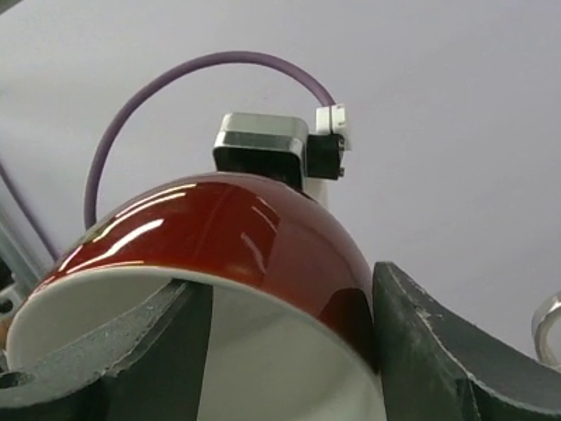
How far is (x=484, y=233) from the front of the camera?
2.649 feet

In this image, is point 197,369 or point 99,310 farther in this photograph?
point 99,310

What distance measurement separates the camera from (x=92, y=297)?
148mm

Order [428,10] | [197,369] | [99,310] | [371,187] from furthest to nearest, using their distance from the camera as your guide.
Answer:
1. [371,187]
2. [428,10]
3. [99,310]
4. [197,369]

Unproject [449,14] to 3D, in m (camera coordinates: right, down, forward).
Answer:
(0.230, -0.267, 0.734)

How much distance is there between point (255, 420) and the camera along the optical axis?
19.5 centimetres

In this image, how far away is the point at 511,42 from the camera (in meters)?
0.738

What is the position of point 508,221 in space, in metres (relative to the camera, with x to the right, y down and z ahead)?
(0.338, 0.017, 0.801)

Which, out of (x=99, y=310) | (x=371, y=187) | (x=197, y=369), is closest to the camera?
(x=197, y=369)

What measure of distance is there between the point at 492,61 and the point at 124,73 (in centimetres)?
51.5

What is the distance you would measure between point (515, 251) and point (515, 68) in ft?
0.881

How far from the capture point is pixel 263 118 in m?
0.261

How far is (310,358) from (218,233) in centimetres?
6.9

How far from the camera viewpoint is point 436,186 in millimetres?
795

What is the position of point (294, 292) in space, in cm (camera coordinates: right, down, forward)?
(0.3, 1.9, 13.1)

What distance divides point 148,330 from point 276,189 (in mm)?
81

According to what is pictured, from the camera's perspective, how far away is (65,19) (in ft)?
2.515

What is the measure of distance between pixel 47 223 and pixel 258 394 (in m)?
0.733

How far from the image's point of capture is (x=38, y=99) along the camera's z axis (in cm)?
79.7

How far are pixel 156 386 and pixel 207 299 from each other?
0.148ft

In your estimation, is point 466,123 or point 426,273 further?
point 426,273

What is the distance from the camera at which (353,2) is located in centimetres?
73.8

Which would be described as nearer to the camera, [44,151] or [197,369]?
[197,369]
